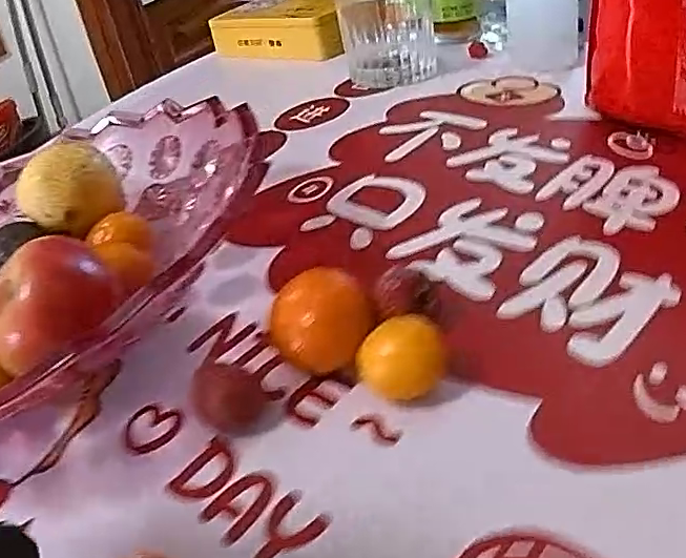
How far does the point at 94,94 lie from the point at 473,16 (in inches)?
47.55

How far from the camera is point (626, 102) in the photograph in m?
0.414

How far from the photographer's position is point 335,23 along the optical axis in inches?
24.85

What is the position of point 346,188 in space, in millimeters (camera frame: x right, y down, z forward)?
(1, -59, 414)

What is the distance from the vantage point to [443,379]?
0.878 ft

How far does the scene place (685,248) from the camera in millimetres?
310

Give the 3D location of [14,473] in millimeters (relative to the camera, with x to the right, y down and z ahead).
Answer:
(-167, 85, 281)

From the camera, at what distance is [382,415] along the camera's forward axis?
0.259 meters

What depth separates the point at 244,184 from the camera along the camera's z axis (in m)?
0.291

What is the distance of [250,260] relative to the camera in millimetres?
370

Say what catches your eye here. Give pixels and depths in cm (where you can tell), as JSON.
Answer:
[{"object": "red apple", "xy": [52, 303], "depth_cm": 25.8}, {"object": "mandarin", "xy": [319, 321], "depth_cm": 26.6}, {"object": "yellow pear", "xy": [66, 183], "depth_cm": 34.8}, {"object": "pink glass fruit bowl", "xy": [182, 150]}]

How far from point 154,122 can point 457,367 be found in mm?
272

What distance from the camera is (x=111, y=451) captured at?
27.7 centimetres

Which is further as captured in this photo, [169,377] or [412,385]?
[169,377]

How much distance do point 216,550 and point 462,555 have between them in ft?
0.305

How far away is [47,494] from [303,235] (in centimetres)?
19.9

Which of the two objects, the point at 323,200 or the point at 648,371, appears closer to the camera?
the point at 648,371

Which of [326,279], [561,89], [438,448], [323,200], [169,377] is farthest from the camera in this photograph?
[561,89]
